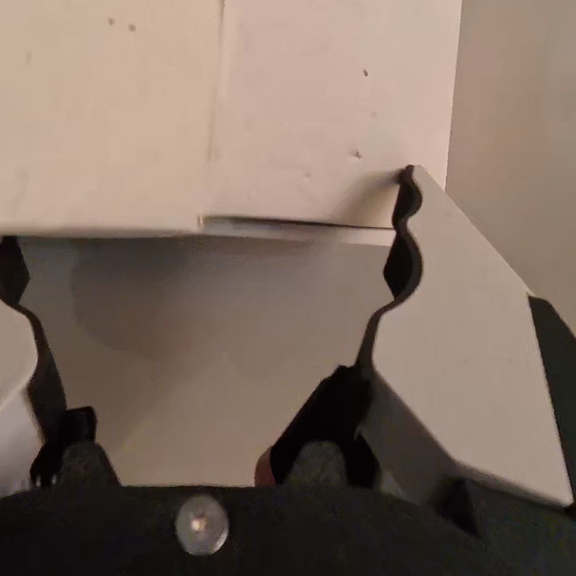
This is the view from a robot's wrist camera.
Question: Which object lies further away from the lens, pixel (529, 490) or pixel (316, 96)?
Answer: Seen from the camera, of pixel (529, 490) and pixel (316, 96) the further one is pixel (316, 96).

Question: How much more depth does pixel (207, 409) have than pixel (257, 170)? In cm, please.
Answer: The offset in depth of pixel (207, 409) relative to pixel (257, 170) is 8.8 cm.

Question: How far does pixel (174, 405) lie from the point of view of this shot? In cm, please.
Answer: The range from the camera to pixel (174, 405) is 18.9 cm.

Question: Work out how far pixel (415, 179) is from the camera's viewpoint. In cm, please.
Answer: From the viewpoint of this photo, pixel (415, 179) is 12.6 cm away.

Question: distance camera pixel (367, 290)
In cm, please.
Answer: Pixel (367, 290) lies at roughly 22.8 cm from the camera.

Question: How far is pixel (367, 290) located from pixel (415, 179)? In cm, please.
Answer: The actual distance between pixel (367, 290) and pixel (415, 179) is close to 10.6 cm.

